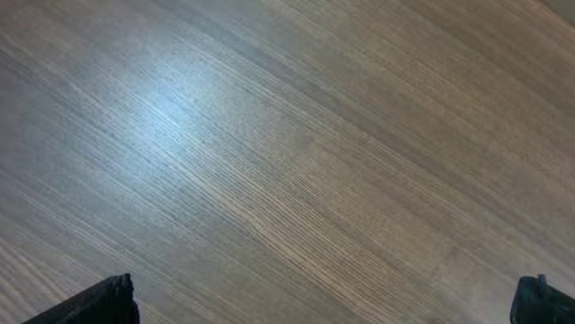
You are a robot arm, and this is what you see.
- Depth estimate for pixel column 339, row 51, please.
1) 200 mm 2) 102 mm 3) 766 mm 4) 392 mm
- 4)
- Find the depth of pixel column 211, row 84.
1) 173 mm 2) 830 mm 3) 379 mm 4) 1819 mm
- 3)
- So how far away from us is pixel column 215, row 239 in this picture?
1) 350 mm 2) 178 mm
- 1)
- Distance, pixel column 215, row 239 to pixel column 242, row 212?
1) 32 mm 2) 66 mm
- 1)
